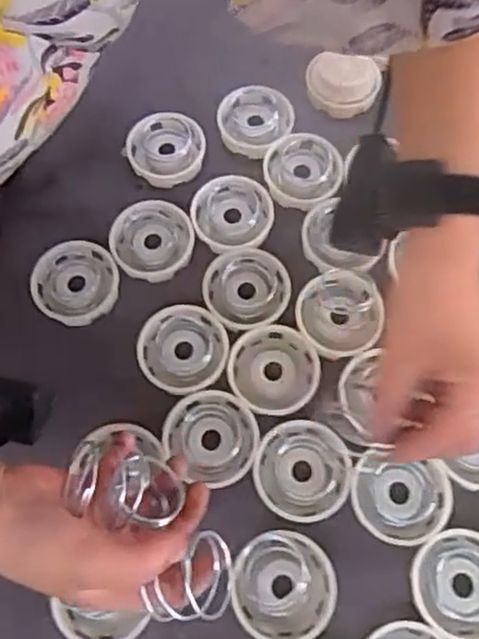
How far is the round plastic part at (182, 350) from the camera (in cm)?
49.8
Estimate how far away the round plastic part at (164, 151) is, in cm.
57.3
